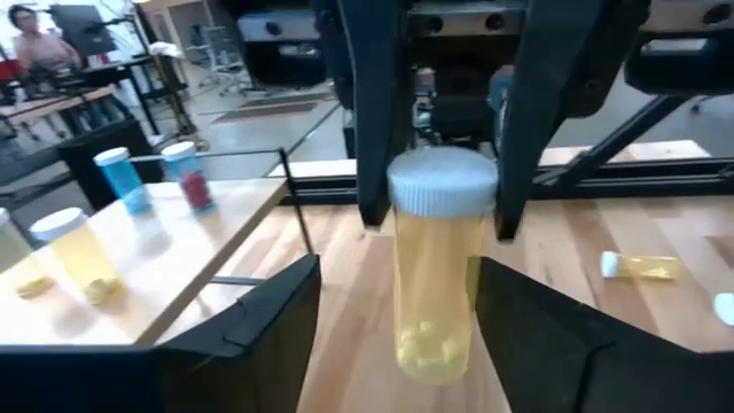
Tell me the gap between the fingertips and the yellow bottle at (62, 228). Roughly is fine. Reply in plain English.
Straight-line range from the fingertips to the yellow bottle at (62, 228): 230 mm.
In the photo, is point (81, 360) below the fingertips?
Yes.
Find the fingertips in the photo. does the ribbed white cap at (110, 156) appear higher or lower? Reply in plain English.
In the photo, the ribbed white cap at (110, 156) appears higher than the fingertips.
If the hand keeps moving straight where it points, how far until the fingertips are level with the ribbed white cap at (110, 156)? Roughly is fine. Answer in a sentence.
Depth-wise, along the approach, the ribbed white cap at (110, 156) lies in front of the fingers by 241 mm.
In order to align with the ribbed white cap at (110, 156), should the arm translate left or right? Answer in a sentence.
To grasp the ribbed white cap at (110, 156), the jaws have to slide left.
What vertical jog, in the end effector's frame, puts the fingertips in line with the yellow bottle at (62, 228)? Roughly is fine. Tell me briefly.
Move the gripper 33 mm down.
